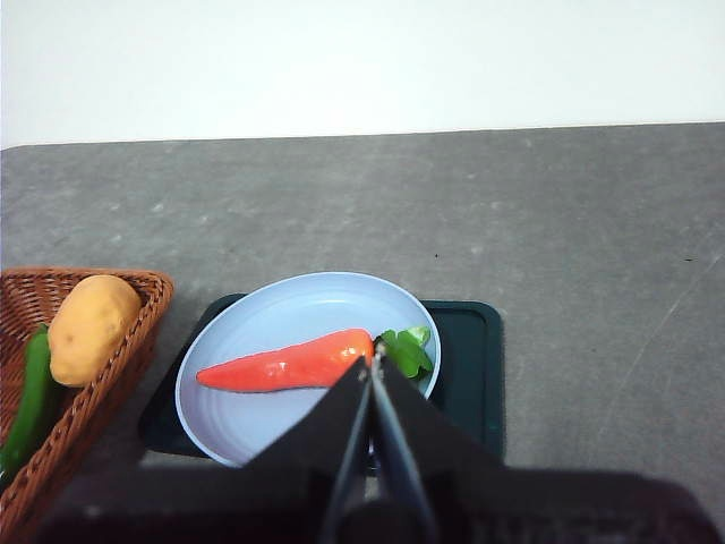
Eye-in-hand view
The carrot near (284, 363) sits 381 millimetres from the camera.
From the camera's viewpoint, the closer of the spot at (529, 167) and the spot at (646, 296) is the spot at (646, 296).
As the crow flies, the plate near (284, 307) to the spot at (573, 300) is 255 millimetres.
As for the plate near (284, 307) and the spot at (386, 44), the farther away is the spot at (386, 44).
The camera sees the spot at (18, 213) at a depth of 714 millimetres.
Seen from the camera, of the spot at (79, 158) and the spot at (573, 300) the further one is the spot at (79, 158).
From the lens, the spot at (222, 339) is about 430 millimetres away.
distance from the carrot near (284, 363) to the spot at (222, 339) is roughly 79 millimetres
